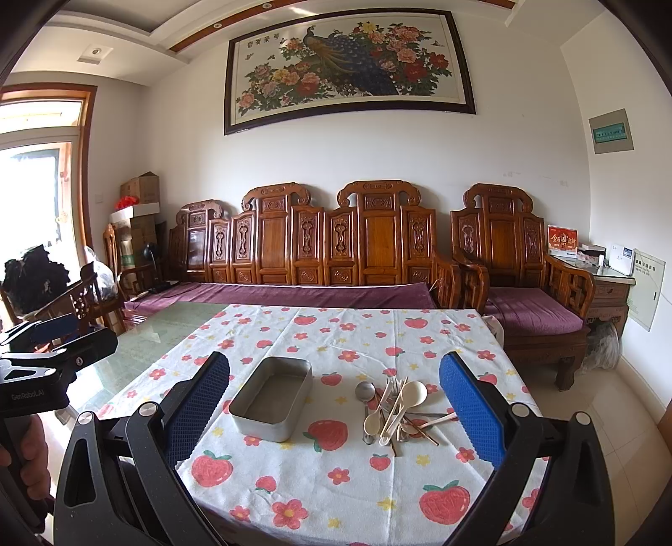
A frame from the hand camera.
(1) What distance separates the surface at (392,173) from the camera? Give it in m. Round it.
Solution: 1.5 m.
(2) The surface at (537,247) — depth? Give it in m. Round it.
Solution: 1.3 m.
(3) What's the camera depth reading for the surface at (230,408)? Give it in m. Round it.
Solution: 0.4 m.
